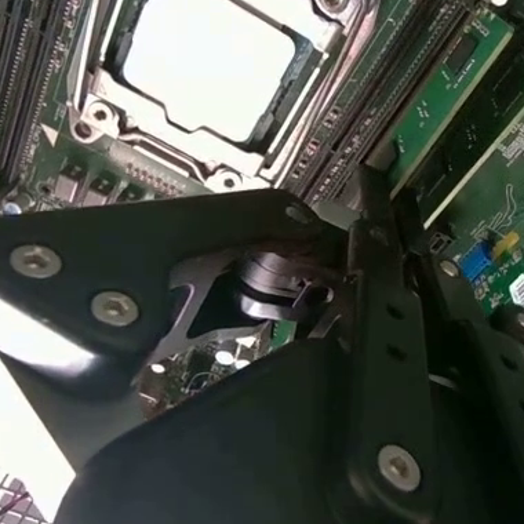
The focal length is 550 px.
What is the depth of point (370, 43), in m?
0.163
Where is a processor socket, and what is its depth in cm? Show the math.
Pixel: (224, 40)
Endpoints: (96, 7), (342, 82)
Apparent size = √((342 - 96)² + (82 - 7)²) = 257 px
Real size ≈ 7.6 cm
Distance from the camera = focal length · real size / apparent size = 550 · 7.6 / 257 = 16.3 cm
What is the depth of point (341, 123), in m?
0.177
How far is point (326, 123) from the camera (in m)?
0.178
